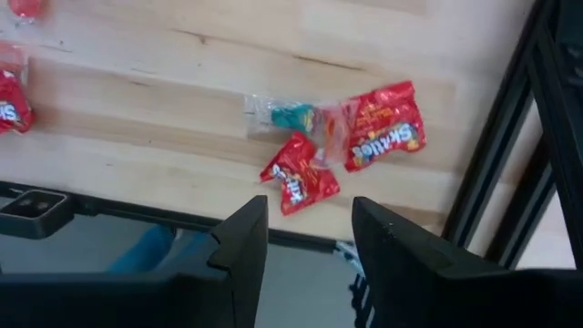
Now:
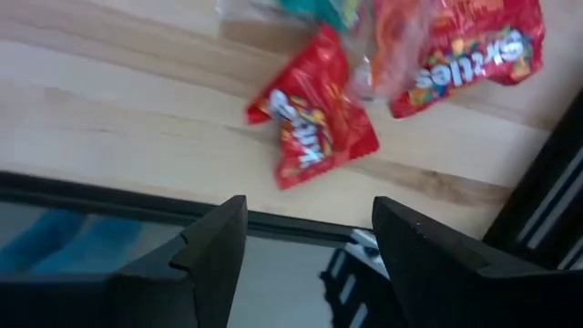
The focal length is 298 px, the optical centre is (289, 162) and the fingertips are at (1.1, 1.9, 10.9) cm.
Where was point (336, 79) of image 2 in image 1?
[304, 157]
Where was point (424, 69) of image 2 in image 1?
[357, 147]
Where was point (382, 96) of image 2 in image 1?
[335, 162]
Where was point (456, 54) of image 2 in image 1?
[372, 138]
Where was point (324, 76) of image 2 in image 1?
[297, 156]
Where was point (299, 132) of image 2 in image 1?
[290, 184]
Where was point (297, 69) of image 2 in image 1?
[283, 153]
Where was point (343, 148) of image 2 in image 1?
[318, 192]
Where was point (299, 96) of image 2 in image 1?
[286, 166]
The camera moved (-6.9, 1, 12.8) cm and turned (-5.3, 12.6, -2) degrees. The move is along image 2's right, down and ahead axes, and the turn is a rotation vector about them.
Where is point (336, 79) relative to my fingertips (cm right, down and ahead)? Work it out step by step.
In image 1: (304, 157)
Lens distortion: small
With the camera's turn undone = (304, 157) rotated by (5.3, -12.6, 2) degrees = (238, 128)
Shift in x = 238 - 336 = -98 px
Pixels from centre = 238 - 289 = -51 px
Depth = (focal length * move right - pixels from centre * move ahead) / shift = (298 * (-6.9) - (-51) * 12.8) / (-98) = (-2056.2 - (-652.8)) / (-98) = -1403.4 / (-98) = 14.3 cm
Right of the camera = (x - centre x) * depth / focal length = (336 - 289) * 14.3 / 298 = 2.3 cm
Down from the camera = (y - centre y) * depth / focal length = (79 - 162) * 14.3 / 298 = -4.0 cm
From the fingertips = (right, down, depth) - fingertips = (2.3, -4.0, 14.3) - (1.1, 1.9, 10.9) = (1.2, -5.9, 3.4) cm
If I closed now, would that point be between the fingertips? no
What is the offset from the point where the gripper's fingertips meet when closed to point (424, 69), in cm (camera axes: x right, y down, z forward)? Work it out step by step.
In image 1: (357, 147)
Lens distortion: small
With the camera's turn undone = (357, 147) rotated by (5.3, -12.6, 2) degrees = (292, 121)
Shift in x = 292 - 424 = -132 px
Pixels from centre = 292 - 289 = 3 px
Depth = (focal length * move right - pixels from centre * move ahead) / shift = (298 * (-6.9) - 3 * 12.8) / (-132) = (-2056.2 - 38.4) / (-132) = -2094.6 / (-132) = 15.9 cm
Right of the camera = (x - centre x) * depth / focal length = (424 - 289) * 15.9 / 298 = 7.2 cm
Down from the camera = (y - centre y) * depth / focal length = (69 - 162) * 15.9 / 298 = -5.0 cm
From the fingertips = (right, down, depth) - fingertips = (7.2, -5.0, 15.9) - (1.1, 1.9, 10.9) = (6.1, -6.9, 5.0) cm
If I closed now, would that point be between the fingertips? no
